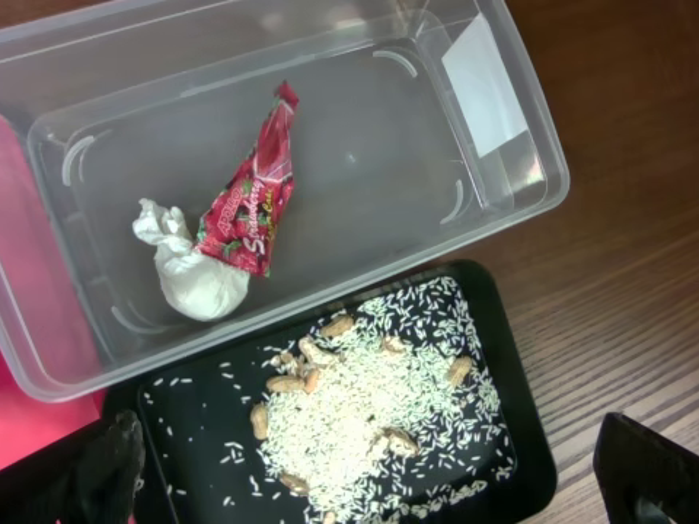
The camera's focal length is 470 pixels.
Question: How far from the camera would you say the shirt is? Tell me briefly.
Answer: I don't see the shirt anywhere in the frame.

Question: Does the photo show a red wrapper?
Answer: yep

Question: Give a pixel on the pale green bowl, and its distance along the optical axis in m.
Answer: No pale green bowl in view, so I can't say.

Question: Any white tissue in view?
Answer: yep

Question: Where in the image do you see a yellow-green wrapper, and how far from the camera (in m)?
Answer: I can't see the yellow-green wrapper here.

